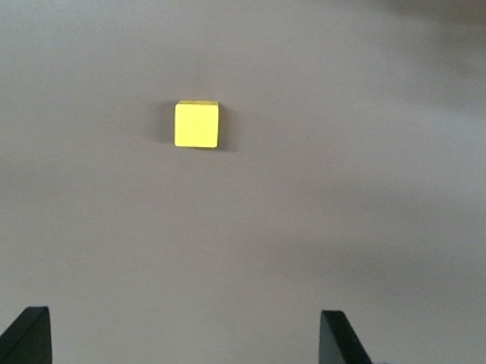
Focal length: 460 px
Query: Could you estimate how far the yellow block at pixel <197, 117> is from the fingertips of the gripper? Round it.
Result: It's 38 cm.
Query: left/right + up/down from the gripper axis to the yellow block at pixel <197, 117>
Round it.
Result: Move the gripper 1 cm to the left and 6 cm up.
